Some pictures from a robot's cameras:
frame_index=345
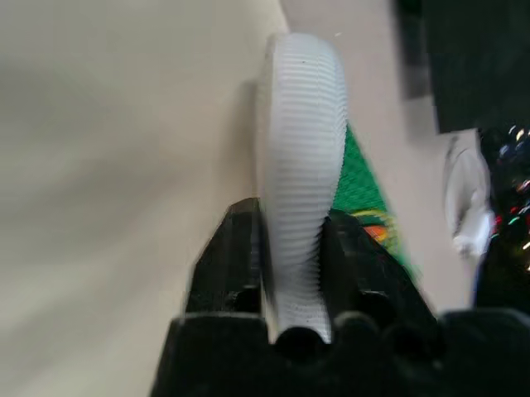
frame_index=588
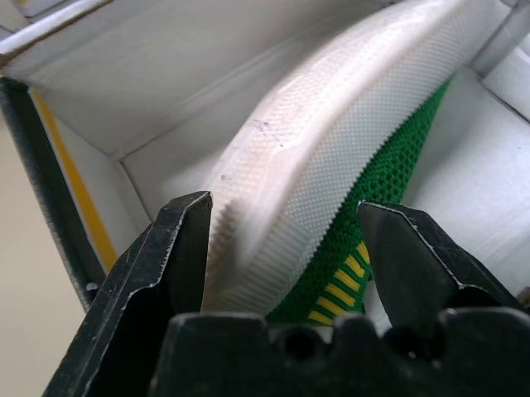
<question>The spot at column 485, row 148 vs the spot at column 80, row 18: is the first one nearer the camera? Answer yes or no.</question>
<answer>No.</answer>
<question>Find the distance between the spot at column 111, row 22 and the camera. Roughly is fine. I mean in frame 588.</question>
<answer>11 centimetres.</answer>
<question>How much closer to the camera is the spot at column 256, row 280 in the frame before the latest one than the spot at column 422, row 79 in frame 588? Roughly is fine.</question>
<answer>5 centimetres.</answer>
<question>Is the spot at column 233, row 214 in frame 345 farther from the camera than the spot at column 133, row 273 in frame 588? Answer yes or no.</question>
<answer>Yes.</answer>
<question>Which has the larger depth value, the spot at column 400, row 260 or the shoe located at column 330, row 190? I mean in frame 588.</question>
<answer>The shoe located at column 330, row 190.</answer>
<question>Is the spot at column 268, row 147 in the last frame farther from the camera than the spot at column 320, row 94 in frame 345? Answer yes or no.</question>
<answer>Yes.</answer>
